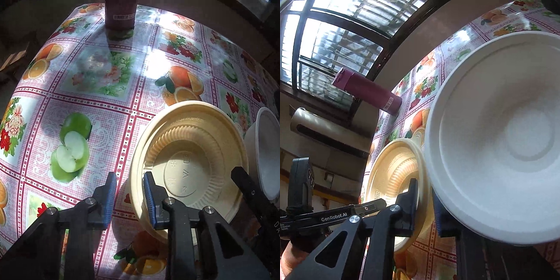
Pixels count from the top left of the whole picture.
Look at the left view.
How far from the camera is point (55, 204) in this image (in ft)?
0.401

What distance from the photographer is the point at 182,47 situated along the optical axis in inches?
8.25

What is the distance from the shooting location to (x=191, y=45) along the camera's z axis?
217mm

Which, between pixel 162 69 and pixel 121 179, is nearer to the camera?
pixel 121 179

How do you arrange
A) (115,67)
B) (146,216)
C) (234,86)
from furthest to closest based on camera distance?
(234,86) > (115,67) > (146,216)

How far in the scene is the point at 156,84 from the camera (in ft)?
0.579

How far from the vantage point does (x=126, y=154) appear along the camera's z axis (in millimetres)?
150

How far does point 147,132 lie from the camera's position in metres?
0.109

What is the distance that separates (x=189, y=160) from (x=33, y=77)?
0.858 ft

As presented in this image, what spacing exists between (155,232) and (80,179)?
3.84 inches

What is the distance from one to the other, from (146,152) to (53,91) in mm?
155

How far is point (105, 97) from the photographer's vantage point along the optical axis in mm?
160

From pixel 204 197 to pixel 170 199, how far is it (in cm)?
9.6

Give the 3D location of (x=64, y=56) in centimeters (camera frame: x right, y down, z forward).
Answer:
(-12.1, -14.0, 16.3)

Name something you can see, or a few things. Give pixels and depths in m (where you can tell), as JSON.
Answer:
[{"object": "tablecloth", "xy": [93, 71], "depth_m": 0.167}, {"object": "maroon bottle", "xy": [120, 15]}, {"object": "cream ribbed plate", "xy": [191, 170], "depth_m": 0.149}]

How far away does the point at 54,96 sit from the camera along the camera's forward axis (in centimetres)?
14.9

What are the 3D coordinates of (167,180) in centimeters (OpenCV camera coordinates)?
(3.2, 4.5, 14.2)

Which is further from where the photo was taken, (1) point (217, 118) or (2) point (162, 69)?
(2) point (162, 69)
